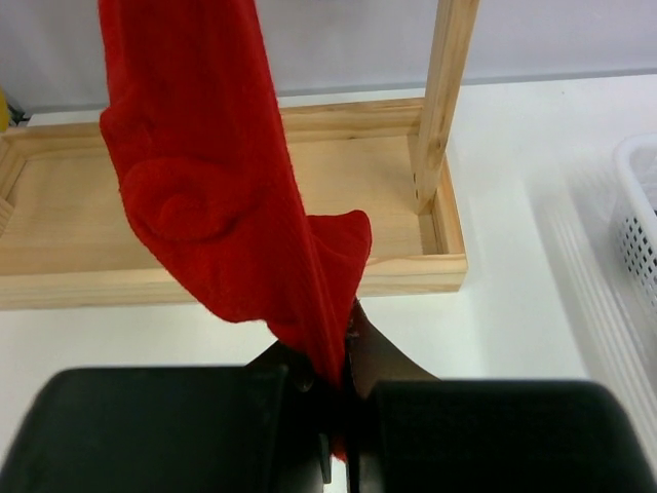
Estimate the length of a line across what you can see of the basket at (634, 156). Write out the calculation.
True size: about 14.2 cm
Opposite edges: (634, 137), (634, 287)
Size in the image = 287 - 137 = 150 px
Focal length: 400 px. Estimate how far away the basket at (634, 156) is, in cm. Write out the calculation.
Depth = focal length * true size / size in the image = 400 * 14.2 / 150 = 37.9 cm
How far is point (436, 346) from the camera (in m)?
0.380
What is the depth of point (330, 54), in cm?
56.7
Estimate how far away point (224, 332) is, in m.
0.404
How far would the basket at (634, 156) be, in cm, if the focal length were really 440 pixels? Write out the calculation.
Depth = focal length * true size / size in the image = 440 * 14.2 / 150 = 41.7 cm
